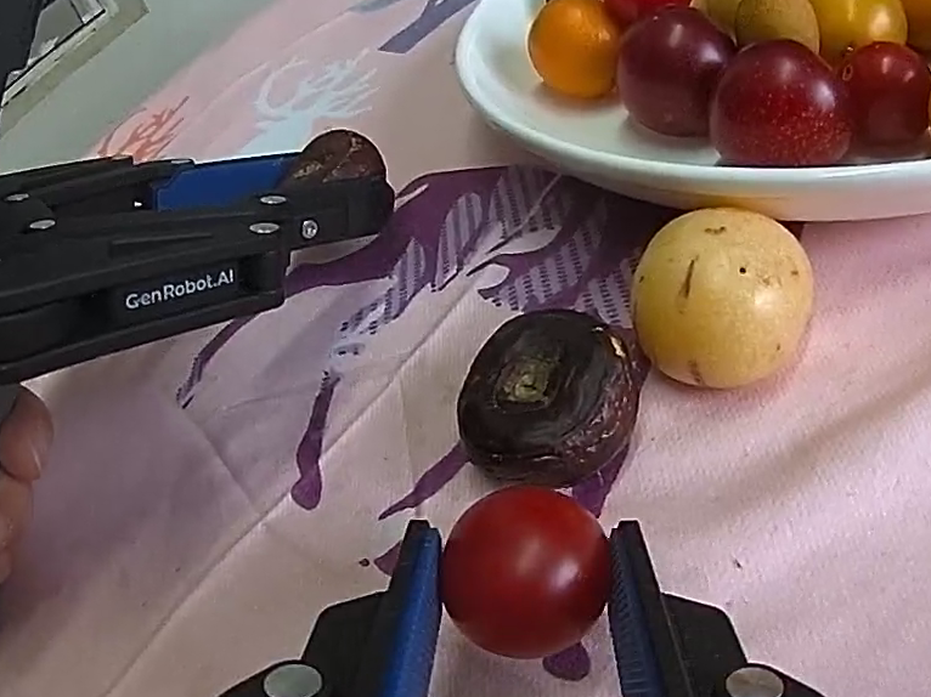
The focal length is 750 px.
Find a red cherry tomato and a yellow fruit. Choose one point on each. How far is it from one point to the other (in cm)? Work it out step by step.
Red cherry tomato: pixel (525, 570), depth ≈ 11.1 cm
Yellow fruit: pixel (723, 296), depth ≈ 14.9 cm
Difference in the image plane ≈ 6.0 cm
Depth difference = 14.9 - 11.1 = 3.8 cm
Distance = sqrt(difference in the image plane^2 + depth difference^2) = sqrt(6.0^2 + 3.8^2) = 7.1 cm
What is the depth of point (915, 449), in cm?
13.9
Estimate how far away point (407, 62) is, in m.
0.346
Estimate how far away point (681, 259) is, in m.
0.155
